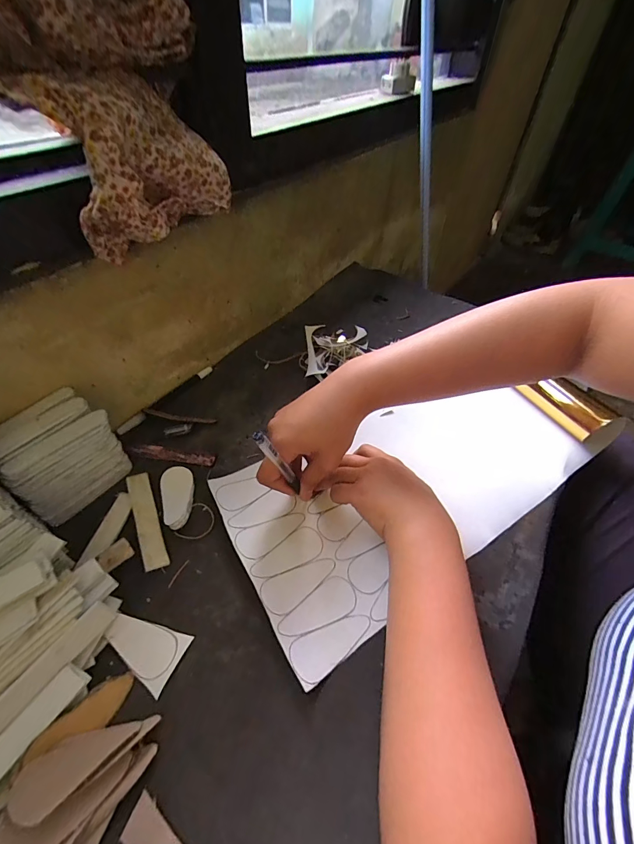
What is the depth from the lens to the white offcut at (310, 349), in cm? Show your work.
Opposite edges: (319, 324), (320, 380)
Real size across the view ≈ 7.8 cm
Size in pixels = √((320 − 319)² + (380 − 324)²) = 56 px
Focal length ≈ 360 px
Depth = focal length × real size ÷ size in pixels = 360 × 7.8 ÷ 56 = 50.1 cm
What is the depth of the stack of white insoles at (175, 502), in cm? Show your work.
Opposite edges: (175, 466), (180, 529)
Real size across the view ≈ 6.6 cm
Size in pixels = √((180 − 175)² + (529 − 466)²) = 63 px
Depth = focal length × real size ÷ size in pixels = 360 × 6.6 ÷ 63 = 37.7 cm
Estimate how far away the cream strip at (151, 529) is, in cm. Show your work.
Opposite edges: (134, 475), (158, 569)
Real size across the view ≈ 9.7 cm
Size in pixels = √((158 − 134)² + (569 − 475)²) = 97 px
Depth = focal length × real size ÷ size in pixels = 360 × 9.7 ÷ 97 = 36.0 cm
